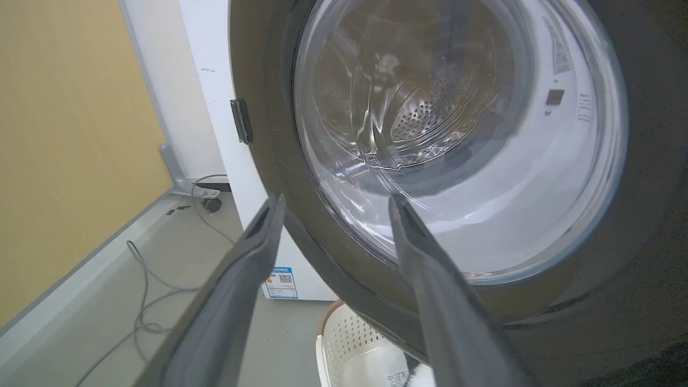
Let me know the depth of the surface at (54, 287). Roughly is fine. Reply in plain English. I'd say 65 centimetres.
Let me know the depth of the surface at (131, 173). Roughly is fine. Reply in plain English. I'd say 86 centimetres.
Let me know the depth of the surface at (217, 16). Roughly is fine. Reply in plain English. I'd say 33 centimetres.
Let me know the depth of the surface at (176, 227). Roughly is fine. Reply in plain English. I'd say 95 centimetres.
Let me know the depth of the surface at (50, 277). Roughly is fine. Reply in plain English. I'd say 64 centimetres.
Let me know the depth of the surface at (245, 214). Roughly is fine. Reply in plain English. I'd say 49 centimetres.
